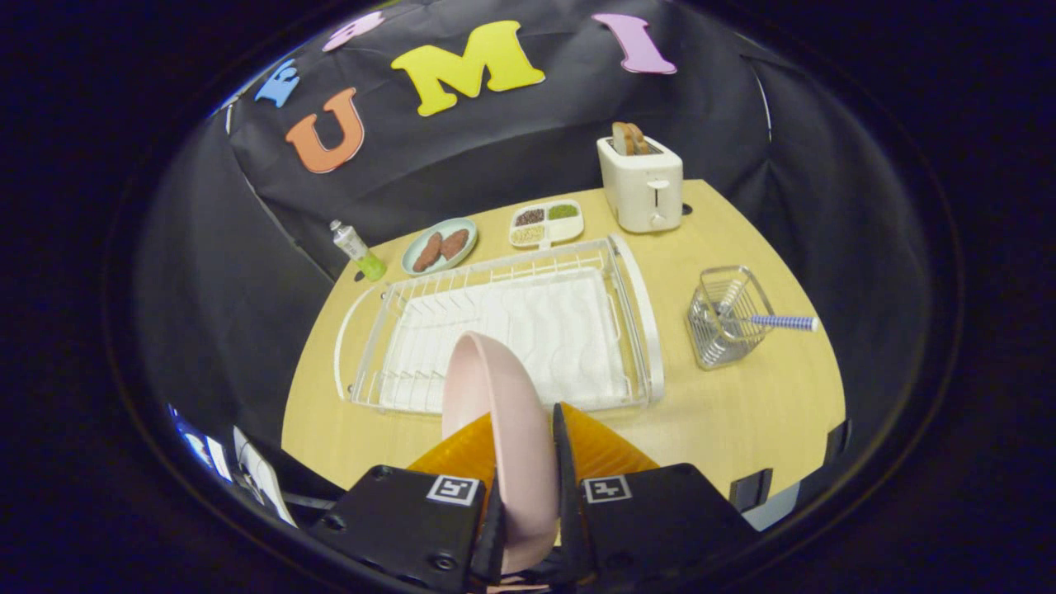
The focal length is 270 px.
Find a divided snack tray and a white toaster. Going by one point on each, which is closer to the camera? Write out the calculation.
Divided snack tray: at (545, 223), depth ≈ 55.7 cm
White toaster: at (642, 186), depth ≈ 37.3 cm
Compare the depths: 37.3 < 55.7
Answer: white toaster
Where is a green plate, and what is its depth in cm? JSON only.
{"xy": [440, 245], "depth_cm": 61.6}
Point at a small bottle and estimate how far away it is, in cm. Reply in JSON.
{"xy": [357, 250], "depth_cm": 53.7}
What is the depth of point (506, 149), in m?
0.585
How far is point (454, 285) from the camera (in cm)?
49.8
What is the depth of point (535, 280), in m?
0.435
